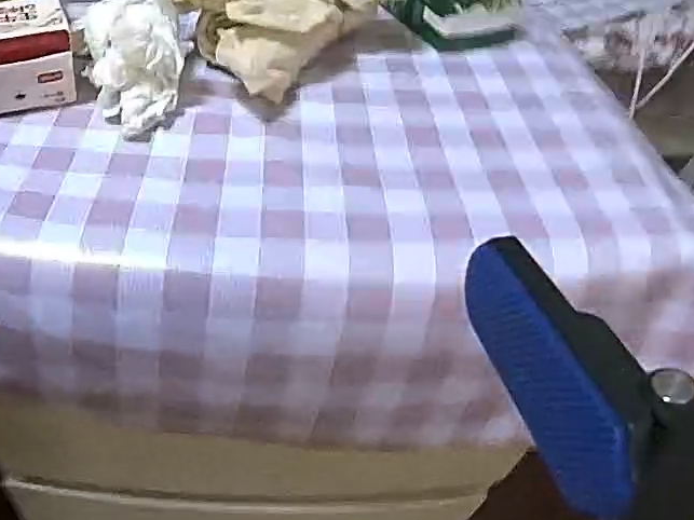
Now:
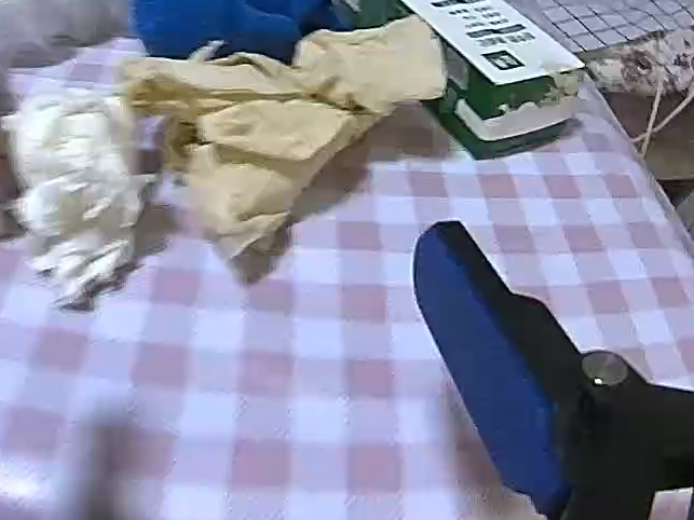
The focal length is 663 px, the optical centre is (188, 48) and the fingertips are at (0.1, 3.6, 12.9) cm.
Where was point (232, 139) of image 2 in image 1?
[249, 17]
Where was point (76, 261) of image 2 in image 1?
[138, 102]
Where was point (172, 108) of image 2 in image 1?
[204, 0]
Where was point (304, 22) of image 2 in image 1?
out of view
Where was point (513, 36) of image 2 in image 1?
out of view
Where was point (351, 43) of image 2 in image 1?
out of view
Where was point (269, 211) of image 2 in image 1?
[279, 68]
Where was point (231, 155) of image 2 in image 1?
[249, 32]
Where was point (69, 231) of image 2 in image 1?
[132, 81]
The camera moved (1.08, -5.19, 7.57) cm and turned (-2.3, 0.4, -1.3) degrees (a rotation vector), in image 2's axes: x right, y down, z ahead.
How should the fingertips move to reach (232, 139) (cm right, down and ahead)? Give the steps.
In image 1: (249, 17)
Lens distortion: small
Without the rotation = (249, 17) rotated by (2.3, -0.4, 1.3) degrees = (245, -8)
Disparity in y = -8 - 139 = -147 px
Pixels from centre = -8 - 48 = -56 px
Depth = (focal length · move down - pixels from centre · move ahead) / disparity = (663 · (-5.19) - (-56) · 7.57) / (-147) = (-3440.97 - (-423.92)) / (-147) = -3017.05 / (-147) = 20.5 cm
Right of the camera = (x - centre x) · depth / focal length = (232 - 188) · 20.5 / 663 = 1.4 cm
Down from the camera = (y - centre y) · depth / focal length = (139 - 48) · 20.5 / 663 = 2.8 cm
Offset = (right, down, depth) - fingertips = (1.4, 2.8, 20.5) - (0.1, 3.6, 12.9) = (1.3, -0.8, 7.6) cm
Between the fingers? no
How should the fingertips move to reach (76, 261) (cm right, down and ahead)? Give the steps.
In image 1: (138, 102)
Lens distortion: small
Without the rotation = (138, 102) rotated by (2.3, -0.4, 1.3) degrees = (133, 74)
Disparity in y = 74 - 261 = -187 px
Pixels from centre = 74 - 48 = 26 px
Depth = (focal length · move down - pixels from centre · move ahead) / disparity = (663 · (-5.19) - 26 · 7.57) / (-187) = (-3440.97 - 196.82) / (-187) = -3637.79 / (-187) = 19.5 cm
Right of the camera ≈ -3.5 cm
Down from the camera ≈ 6.6 cm
Offset = (right, down, depth) - fingertips = (-3.5, 6.6, 19.5) - (0.1, 3.6, 12.9) = (-3.6, 3.0, 6.6) cm
Between the fingers? no
